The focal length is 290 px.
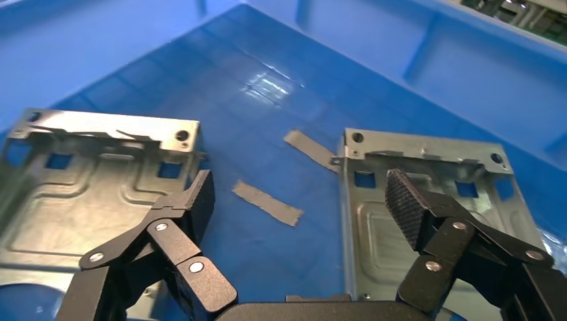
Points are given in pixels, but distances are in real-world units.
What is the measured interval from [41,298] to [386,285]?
0.196m

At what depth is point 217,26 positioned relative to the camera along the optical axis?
304 mm

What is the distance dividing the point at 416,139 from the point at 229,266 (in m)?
0.157

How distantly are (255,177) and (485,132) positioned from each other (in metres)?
0.211

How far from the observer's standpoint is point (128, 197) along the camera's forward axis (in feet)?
0.633

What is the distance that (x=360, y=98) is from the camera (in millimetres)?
271

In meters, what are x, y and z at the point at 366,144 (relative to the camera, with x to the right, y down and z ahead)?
(0.057, -0.014, 0.208)

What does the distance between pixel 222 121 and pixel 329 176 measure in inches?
3.95

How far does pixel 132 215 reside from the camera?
187 millimetres

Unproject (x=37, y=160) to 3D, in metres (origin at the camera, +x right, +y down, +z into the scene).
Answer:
(-0.170, -0.002, 0.198)

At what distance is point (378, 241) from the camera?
0.622 feet

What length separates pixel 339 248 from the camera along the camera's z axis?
19.6 cm

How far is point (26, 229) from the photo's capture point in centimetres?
17.6

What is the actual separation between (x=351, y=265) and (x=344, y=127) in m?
0.119

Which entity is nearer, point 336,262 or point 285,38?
point 336,262

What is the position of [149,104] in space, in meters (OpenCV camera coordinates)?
(-0.116, -0.050, 0.247)

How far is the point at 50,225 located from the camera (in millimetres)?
179

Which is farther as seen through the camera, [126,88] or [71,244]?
[126,88]

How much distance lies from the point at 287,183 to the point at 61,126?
0.160m

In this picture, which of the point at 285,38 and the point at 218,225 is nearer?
the point at 218,225

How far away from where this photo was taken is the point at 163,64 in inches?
10.67
